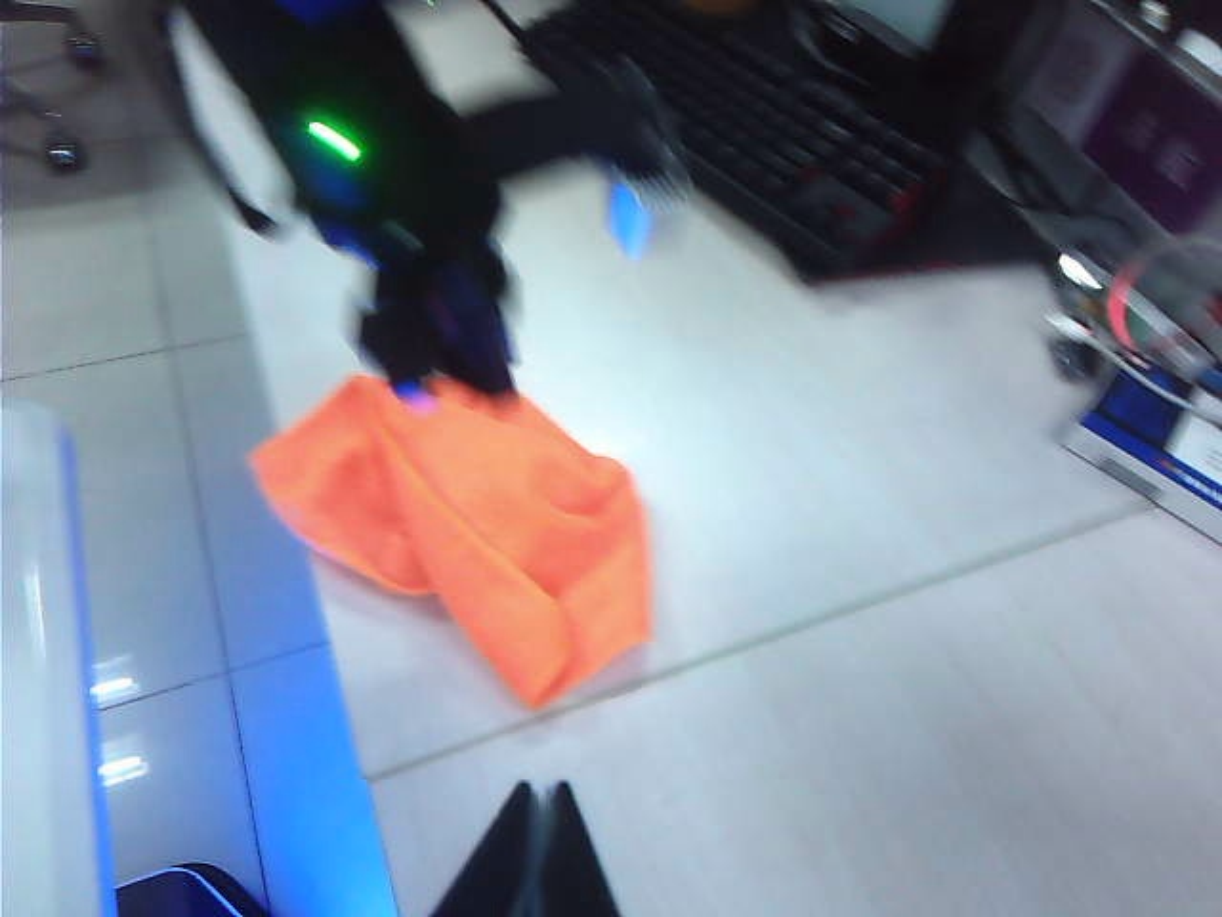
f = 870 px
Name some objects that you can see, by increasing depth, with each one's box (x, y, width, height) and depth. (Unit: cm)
1. orange cloth: [252, 376, 397, 331]; 44.1 cm
2. black keyboard: [523, 0, 422, 277]; 65.6 cm
3. office chair: [0, 0, 103, 172]; 185.0 cm

